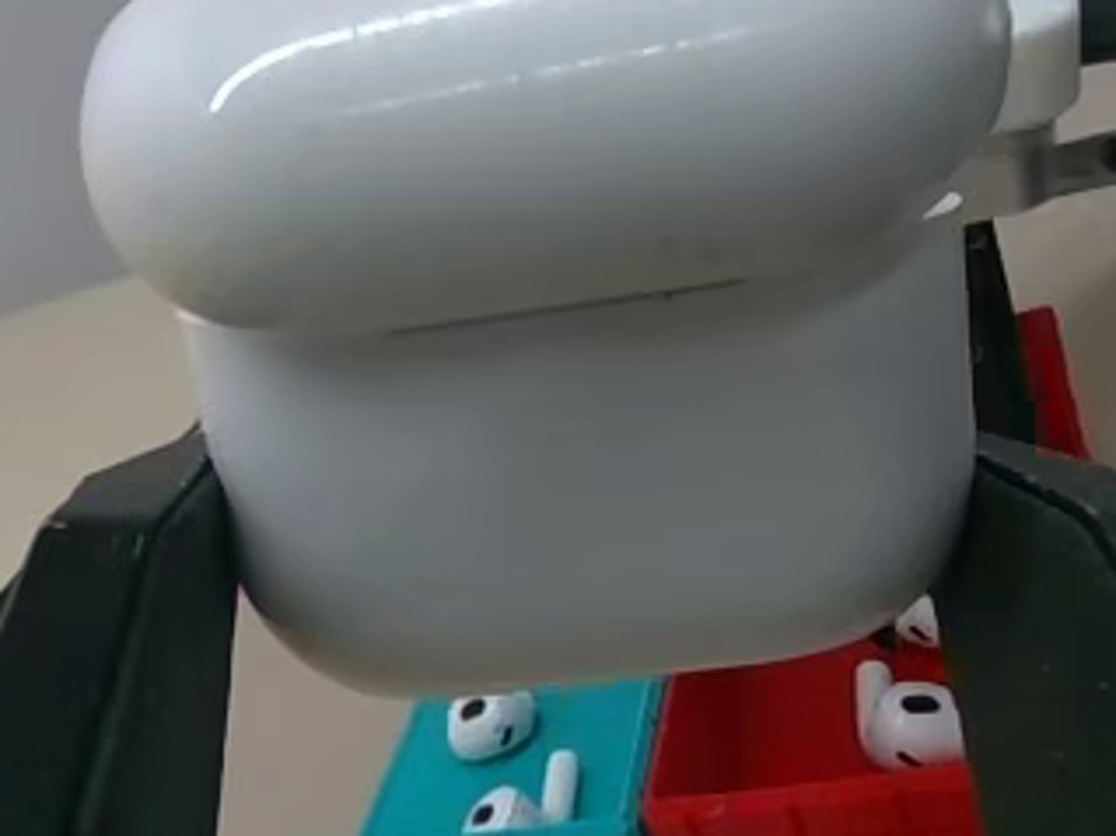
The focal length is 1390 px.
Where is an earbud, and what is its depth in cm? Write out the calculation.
Position in the image: (491, 725)
Endpoints: (449, 727), (537, 727)
Size in the image = 537 - 449 = 88 px
Physical size ≈ 1.7 cm
Depth = focal length * physical size / size in the image = 1390 * 1.7 / 88 = 26.9 cm
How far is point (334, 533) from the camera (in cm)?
8.9
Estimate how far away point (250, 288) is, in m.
0.077
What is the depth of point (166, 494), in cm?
8.5
